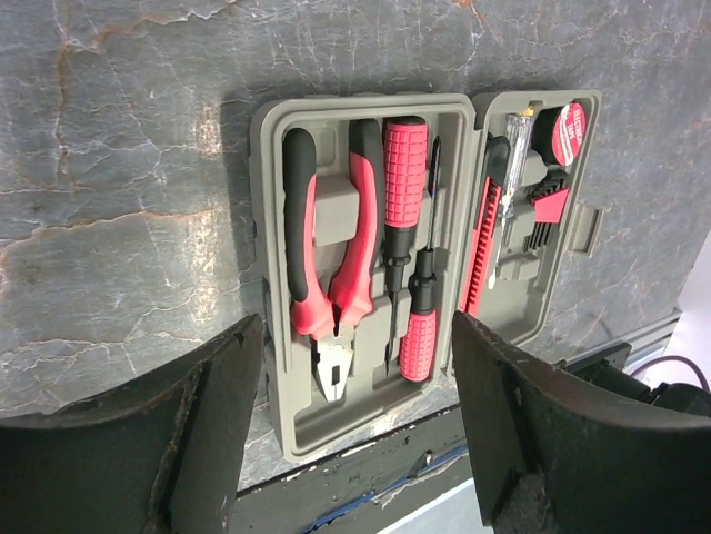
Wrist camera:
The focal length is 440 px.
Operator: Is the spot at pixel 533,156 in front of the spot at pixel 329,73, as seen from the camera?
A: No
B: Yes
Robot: A: No
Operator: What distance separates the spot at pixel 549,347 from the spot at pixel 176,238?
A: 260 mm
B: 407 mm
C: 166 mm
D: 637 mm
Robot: B: 407 mm
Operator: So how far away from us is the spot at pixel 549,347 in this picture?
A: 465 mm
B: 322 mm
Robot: A: 465 mm
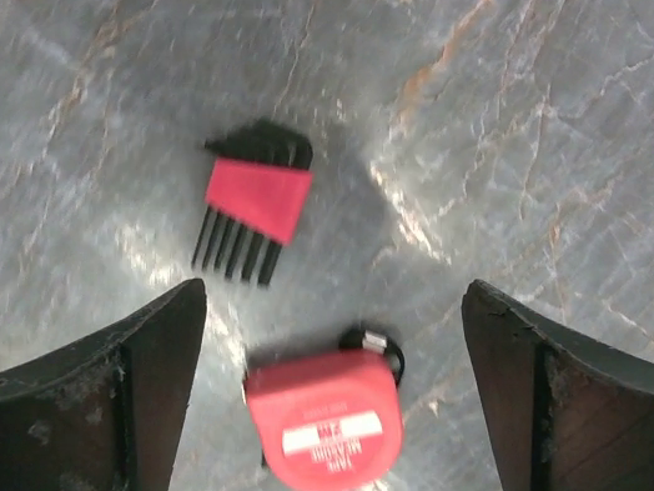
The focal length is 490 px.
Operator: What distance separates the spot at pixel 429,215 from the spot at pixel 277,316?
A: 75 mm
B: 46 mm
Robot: A: 75 mm
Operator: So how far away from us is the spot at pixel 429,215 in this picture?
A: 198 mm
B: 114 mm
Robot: A: 198 mm
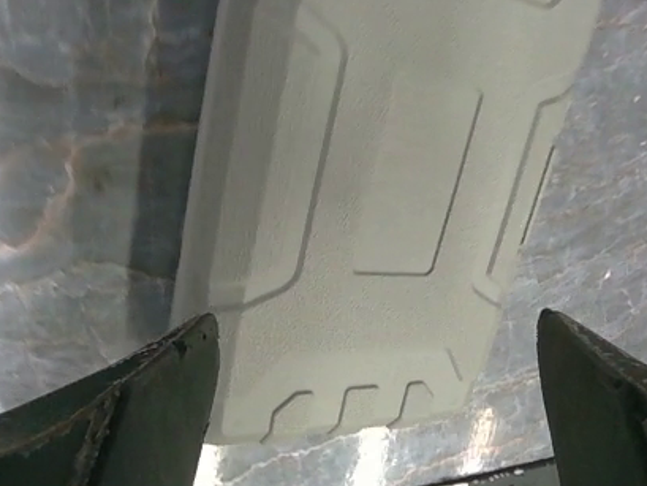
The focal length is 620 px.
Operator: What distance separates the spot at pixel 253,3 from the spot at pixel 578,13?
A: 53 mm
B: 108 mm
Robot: B: 108 mm
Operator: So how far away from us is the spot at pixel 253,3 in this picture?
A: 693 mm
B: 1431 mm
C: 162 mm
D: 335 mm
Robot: C: 162 mm
